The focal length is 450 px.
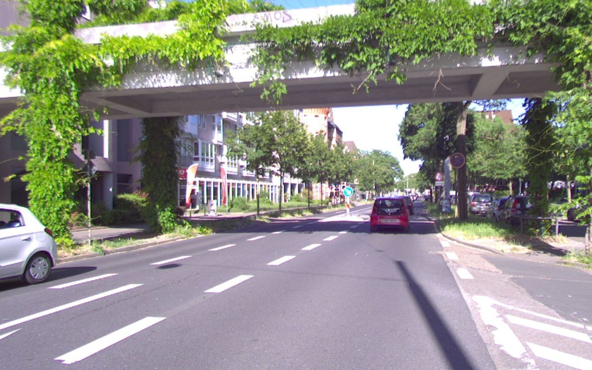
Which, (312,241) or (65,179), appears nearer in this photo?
(65,179)

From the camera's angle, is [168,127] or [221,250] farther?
[168,127]

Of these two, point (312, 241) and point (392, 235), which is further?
point (392, 235)

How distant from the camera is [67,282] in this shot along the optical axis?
8.82 meters

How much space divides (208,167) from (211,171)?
0.74m

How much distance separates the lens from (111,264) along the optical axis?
468 inches

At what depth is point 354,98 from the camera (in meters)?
15.3

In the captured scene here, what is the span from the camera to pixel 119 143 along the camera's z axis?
3056cm

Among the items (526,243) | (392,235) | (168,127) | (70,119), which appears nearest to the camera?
(70,119)

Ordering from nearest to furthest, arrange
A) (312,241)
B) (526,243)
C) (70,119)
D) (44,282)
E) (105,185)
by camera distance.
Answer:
1. (44,282)
2. (70,119)
3. (526,243)
4. (312,241)
5. (105,185)

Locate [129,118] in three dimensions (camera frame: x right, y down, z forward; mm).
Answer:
(-6271, -2460, 17595)

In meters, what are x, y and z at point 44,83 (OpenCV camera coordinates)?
(-6.93, -2.74, 13.04)

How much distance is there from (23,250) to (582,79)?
11761mm

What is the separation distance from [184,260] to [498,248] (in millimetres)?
8644

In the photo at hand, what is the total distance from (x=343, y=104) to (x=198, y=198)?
2525 centimetres

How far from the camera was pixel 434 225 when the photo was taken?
25.6 metres

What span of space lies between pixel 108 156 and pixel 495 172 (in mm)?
59492

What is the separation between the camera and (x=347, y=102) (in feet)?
50.4

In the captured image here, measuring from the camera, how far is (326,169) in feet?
151

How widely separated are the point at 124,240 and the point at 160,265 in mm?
6993

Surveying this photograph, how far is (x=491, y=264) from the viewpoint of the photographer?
10.7 meters

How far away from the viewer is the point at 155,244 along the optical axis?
16486 millimetres

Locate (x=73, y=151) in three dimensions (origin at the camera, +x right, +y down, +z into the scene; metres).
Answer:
(-5.98, -0.87, 12.64)
